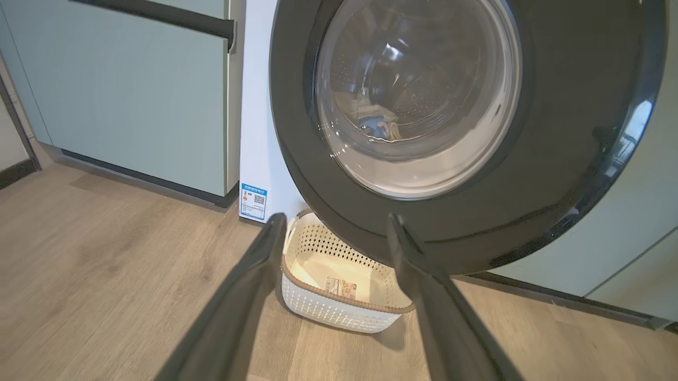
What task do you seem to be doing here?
You seem to be handling laundry with a basket at a washing machine.
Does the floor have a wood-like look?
Yes, it looks like wood.
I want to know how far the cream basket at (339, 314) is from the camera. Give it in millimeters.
511
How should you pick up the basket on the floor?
Grip it by its rim.
